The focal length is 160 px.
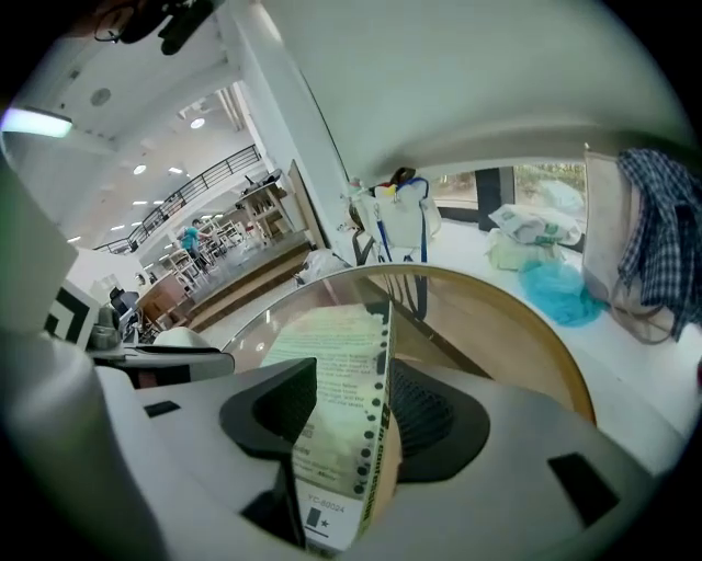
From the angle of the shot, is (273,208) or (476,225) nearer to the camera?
(476,225)

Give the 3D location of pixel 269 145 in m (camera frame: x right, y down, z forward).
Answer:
(-1.211, -2.002, 1.957)

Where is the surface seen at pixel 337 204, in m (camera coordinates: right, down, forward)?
(-0.089, -0.515, 1.099)

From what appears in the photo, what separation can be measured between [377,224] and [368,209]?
0.070m

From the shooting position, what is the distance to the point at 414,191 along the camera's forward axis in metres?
0.407

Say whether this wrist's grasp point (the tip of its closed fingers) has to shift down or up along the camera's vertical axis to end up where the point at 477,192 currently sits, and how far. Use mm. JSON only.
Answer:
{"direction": "up", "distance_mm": 300}

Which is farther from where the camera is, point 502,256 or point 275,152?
point 275,152

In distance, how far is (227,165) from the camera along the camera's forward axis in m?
5.107

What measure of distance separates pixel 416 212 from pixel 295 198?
204.7cm

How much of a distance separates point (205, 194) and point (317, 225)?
744.7cm

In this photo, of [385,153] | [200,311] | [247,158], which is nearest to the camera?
[385,153]

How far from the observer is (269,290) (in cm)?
170.4

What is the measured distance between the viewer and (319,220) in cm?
145.5

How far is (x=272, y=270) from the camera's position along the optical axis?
6.245 ft

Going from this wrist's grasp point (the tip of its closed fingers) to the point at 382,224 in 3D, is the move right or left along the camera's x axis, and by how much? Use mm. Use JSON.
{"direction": "right", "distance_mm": 112}

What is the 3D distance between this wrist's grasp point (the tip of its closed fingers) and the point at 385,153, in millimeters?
773

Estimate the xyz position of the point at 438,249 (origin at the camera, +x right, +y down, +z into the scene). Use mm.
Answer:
(257, -85, 449)

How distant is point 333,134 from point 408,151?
64.3 cm

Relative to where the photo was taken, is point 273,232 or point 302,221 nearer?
point 302,221

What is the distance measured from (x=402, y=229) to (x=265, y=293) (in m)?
1.639

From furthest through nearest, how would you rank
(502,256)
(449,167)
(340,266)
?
(340,266)
(449,167)
(502,256)

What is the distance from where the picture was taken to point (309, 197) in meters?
1.338

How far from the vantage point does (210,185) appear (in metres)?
5.128

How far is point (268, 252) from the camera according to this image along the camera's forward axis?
2.173m

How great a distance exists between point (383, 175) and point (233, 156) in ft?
26.125

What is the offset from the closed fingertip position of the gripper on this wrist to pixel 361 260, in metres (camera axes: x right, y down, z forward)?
(0.055, -0.130, 0.598)

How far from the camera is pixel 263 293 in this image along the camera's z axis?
5.551 ft
